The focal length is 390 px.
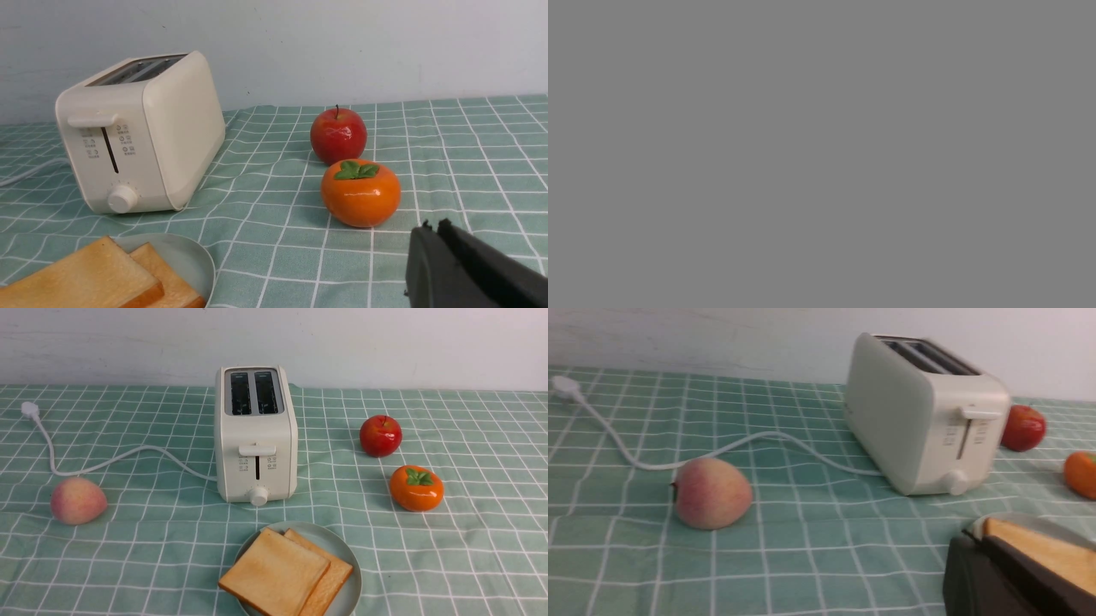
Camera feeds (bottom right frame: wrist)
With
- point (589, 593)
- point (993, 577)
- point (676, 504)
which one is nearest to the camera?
point (993, 577)

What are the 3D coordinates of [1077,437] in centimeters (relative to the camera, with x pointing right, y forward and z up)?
(49.6, 76.1, 5.9)

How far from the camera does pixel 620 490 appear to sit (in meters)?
0.426

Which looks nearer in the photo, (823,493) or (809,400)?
(823,493)

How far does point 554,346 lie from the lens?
688 millimetres

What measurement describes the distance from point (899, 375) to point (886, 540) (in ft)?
0.643

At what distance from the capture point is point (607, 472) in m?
0.448

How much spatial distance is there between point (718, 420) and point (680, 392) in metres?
0.121

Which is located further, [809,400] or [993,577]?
[809,400]

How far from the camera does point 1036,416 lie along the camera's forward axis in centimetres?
64.6

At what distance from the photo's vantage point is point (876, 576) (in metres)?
0.380

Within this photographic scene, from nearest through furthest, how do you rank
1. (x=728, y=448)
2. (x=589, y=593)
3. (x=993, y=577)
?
(x=993, y=577)
(x=589, y=593)
(x=728, y=448)

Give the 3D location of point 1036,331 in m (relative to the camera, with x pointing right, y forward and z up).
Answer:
(0.459, 0.841, 0.292)

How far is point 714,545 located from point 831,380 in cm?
52.4

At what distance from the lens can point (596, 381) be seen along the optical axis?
2.095ft

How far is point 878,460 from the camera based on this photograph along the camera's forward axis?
524 mm

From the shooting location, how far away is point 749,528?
0.407m

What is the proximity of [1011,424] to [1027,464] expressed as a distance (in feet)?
0.238

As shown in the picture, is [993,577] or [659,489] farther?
[659,489]

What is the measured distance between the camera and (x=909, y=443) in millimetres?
451

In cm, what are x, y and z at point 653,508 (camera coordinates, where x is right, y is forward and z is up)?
(-18.0, 41.0, -4.4)

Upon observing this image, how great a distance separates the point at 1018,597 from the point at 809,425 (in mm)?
552

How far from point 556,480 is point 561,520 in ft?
0.258
